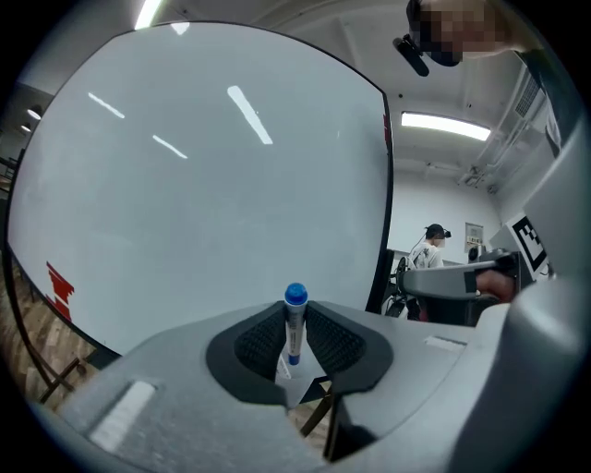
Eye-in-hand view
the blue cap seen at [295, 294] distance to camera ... 0.10 m.
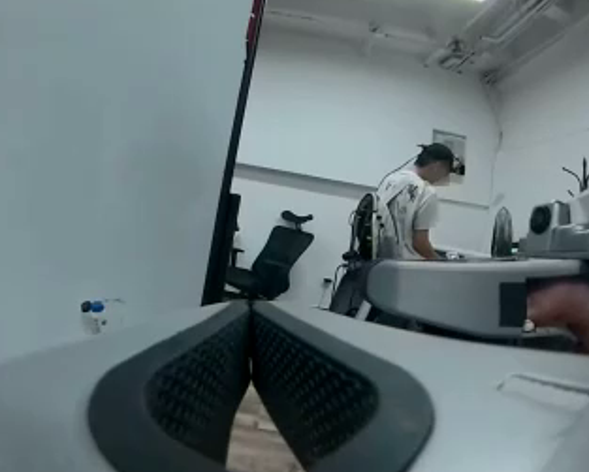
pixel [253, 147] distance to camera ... 3.02 m.
